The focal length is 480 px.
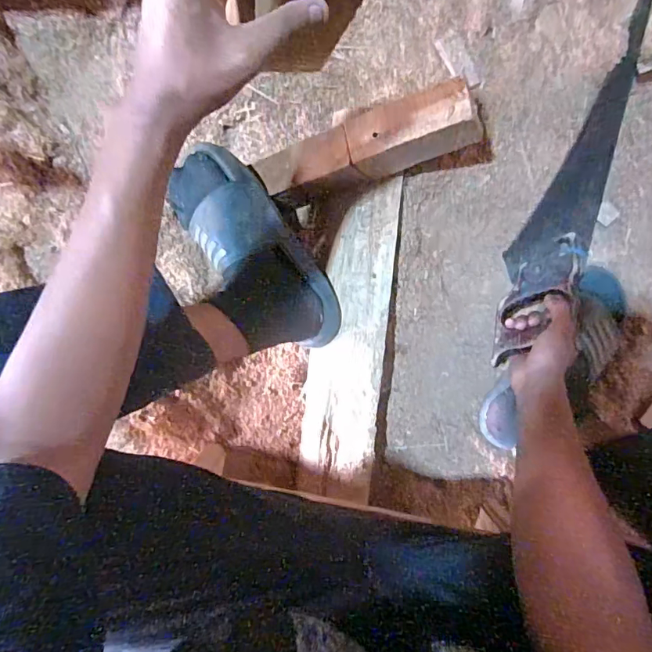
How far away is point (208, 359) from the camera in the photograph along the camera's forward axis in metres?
0.494

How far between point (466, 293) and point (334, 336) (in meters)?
0.196

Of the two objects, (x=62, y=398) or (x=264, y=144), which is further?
(x=264, y=144)

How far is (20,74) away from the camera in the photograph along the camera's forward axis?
63.4cm

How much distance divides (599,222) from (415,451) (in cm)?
40.0

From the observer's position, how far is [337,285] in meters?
0.611

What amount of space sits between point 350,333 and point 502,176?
29.1cm

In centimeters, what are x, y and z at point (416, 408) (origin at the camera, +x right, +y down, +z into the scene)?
(12.7, 11.5, 65.6)

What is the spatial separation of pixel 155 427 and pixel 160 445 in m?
0.025

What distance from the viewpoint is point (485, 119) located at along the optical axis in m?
0.617

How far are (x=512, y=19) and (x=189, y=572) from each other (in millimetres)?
694

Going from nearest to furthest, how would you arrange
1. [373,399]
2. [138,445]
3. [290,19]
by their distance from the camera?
[290,19] < [373,399] < [138,445]

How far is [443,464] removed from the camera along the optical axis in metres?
0.649

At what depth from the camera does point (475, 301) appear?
2.149ft

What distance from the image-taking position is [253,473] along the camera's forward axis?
63.4cm

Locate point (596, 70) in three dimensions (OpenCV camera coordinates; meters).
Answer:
(0.343, -0.321, 0.601)

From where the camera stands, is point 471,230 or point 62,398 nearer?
point 62,398

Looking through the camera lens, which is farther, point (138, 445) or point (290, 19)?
point (138, 445)

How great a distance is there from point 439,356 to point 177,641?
0.457m

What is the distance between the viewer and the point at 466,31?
60.2cm

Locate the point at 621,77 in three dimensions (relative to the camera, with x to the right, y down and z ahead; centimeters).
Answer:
(37.8, -31.4, 60.2)

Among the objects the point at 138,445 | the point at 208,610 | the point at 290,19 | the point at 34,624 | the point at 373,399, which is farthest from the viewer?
the point at 138,445

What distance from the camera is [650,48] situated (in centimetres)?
59.1
